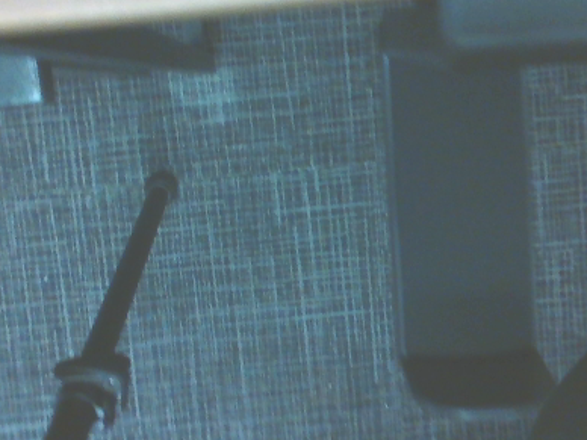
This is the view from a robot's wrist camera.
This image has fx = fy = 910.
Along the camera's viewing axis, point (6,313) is 98 centimeters out.
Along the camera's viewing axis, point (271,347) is 97 centimeters out.
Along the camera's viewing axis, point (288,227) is 95 centimeters out.
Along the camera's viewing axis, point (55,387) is 99 centimeters out.
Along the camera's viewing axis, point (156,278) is 96 centimeters out.
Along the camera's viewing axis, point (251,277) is 96 centimeters out.
